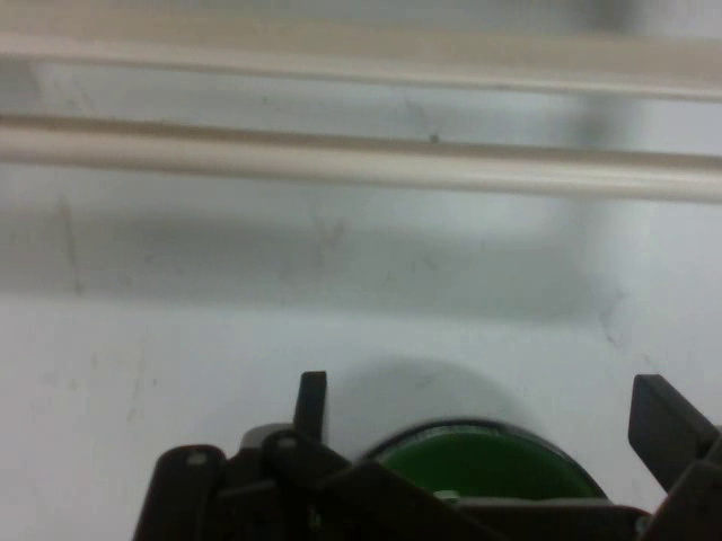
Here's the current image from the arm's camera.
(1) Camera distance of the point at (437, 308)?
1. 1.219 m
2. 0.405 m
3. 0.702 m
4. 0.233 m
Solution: 2
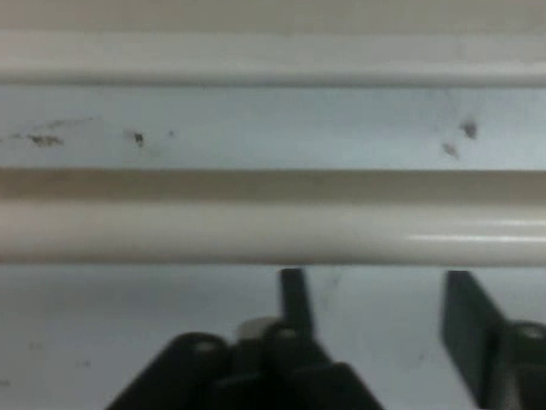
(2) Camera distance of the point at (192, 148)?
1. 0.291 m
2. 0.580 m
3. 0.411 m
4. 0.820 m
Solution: 1
